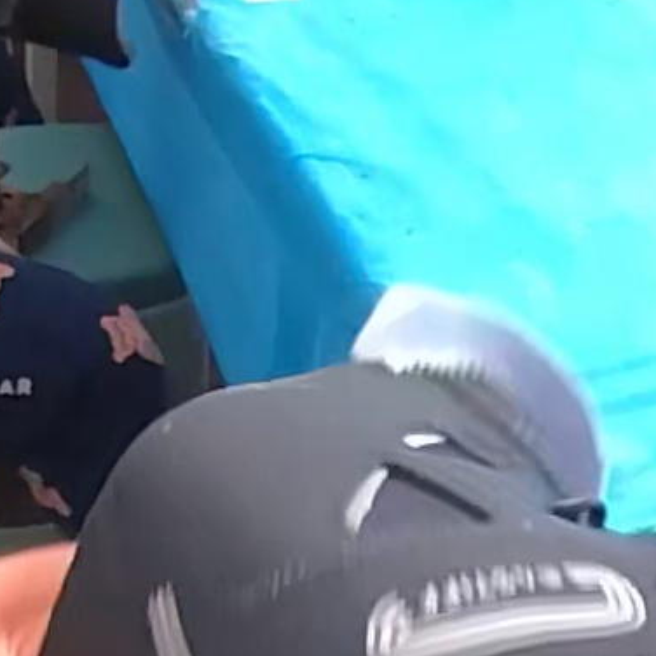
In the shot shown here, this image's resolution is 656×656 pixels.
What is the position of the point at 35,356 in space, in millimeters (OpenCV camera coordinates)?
(-217, 21, 779)

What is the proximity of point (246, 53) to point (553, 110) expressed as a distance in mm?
211

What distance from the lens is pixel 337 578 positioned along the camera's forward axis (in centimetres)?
17.9

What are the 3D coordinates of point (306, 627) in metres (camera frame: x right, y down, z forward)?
(-0.004, 0.048, 0.174)

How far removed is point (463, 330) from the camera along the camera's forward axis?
33.4 cm

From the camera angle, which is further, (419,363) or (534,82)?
(534,82)

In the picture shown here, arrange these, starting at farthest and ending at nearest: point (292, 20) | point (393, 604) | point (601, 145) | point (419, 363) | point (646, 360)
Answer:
point (292, 20), point (601, 145), point (646, 360), point (419, 363), point (393, 604)

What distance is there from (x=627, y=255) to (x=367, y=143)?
0.538ft

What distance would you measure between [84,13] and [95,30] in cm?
1.4

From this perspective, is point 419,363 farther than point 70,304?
No

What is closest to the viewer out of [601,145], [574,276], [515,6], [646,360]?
[646,360]

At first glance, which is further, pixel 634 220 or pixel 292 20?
pixel 292 20

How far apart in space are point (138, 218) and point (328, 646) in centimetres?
89.0

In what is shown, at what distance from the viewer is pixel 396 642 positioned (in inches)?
6.56

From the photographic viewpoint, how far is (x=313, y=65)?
0.721 metres

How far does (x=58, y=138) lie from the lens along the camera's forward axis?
1126 mm

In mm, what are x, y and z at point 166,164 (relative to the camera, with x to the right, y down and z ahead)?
(-142, -143, 915)

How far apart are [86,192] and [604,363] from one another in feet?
2.136

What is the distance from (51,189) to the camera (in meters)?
1.026

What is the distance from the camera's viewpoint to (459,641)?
0.166 m

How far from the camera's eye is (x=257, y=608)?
0.589 feet

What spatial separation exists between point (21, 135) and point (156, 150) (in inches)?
10.40

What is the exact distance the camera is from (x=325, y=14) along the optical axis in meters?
0.781
